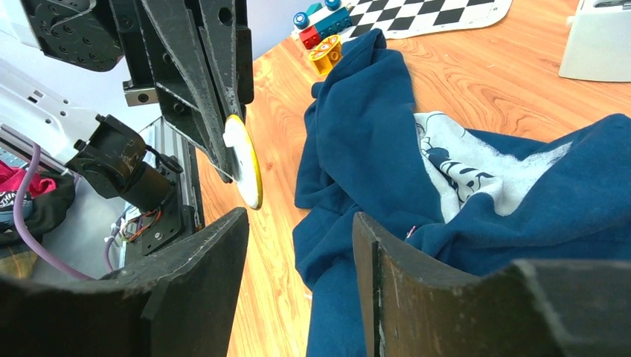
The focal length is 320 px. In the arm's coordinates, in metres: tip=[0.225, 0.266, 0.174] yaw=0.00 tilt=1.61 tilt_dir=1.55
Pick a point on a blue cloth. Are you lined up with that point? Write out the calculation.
Blue cloth: at (364, 169)
Spot straight below the gripper: (391, 320)
Gap right in the image ≈ 0.005 m (as if seen from straight overhead; perspective puts the point's pixel left of the landing spot)
Gap up in the image ≈ 0.137 m
Image right, in the arm's axes = (cos(yaw), sin(yaw)) = (cos(0.00), sin(0.00)) = (1.000, 0.000)
Image up, in the arm's axes = (-sin(yaw), cos(yaw)) = (0.000, 1.000)
Move = gap right · image right + gap up · image up = 0.005 · (1.000, 0.000) + 0.137 · (0.000, 1.000) = (0.005, 0.137) m
New position = tip + move = (0.225, 0.266) + (0.005, 0.137) = (0.230, 0.403) m
Length of the move = √(0.005² + 0.137²) = 0.137 m
Lined up (within 0.02 m)? 0.137 ≥ 0.02, so no
